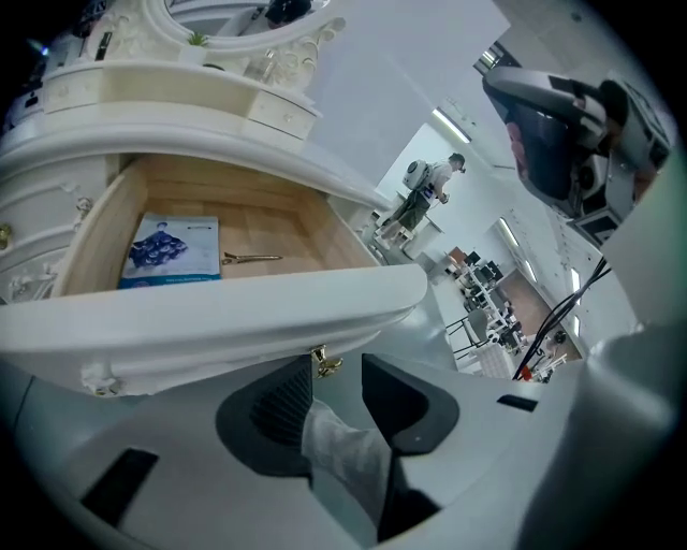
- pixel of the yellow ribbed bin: Not in the image.
